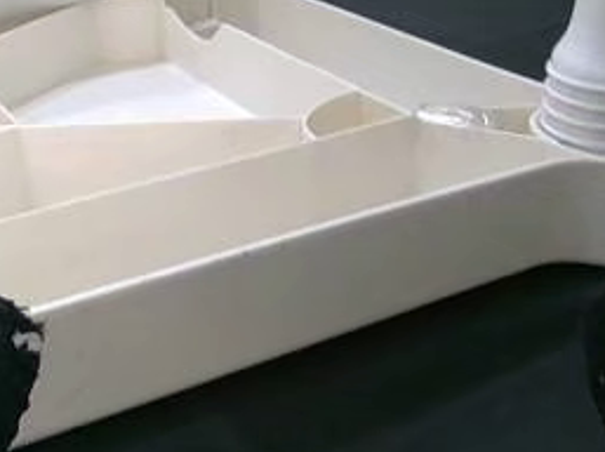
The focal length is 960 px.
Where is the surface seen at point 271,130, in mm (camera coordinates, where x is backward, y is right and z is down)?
(-300, -11, -29)

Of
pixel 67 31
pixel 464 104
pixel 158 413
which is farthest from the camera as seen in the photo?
pixel 67 31

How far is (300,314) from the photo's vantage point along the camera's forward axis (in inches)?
9.74

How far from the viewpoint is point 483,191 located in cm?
26.5

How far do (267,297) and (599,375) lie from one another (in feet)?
0.46

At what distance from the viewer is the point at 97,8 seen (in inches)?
16.91

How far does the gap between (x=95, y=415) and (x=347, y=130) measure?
0.399 ft

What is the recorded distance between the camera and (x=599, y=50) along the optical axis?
28.2 cm

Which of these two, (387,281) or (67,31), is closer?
(387,281)

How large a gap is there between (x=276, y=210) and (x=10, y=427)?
0.19 meters

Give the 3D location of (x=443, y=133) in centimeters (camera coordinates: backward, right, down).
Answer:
(-30.4, 4.3, -2.9)

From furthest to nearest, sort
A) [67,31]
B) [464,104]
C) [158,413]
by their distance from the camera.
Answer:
[67,31] → [464,104] → [158,413]

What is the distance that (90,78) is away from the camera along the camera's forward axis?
0.44 m

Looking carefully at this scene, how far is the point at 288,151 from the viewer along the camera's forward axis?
28.1 centimetres

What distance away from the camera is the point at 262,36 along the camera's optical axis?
458 mm

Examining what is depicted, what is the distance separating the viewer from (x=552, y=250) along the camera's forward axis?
0.29 meters

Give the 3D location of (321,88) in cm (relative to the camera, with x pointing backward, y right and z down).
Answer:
(-34.5, 0.5, -4.9)

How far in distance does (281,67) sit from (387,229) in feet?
0.45

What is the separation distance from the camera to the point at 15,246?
246mm

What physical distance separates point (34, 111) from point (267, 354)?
211 millimetres

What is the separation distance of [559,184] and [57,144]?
0.498 ft

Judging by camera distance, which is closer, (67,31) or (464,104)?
(464,104)

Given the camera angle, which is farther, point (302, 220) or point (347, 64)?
point (347, 64)
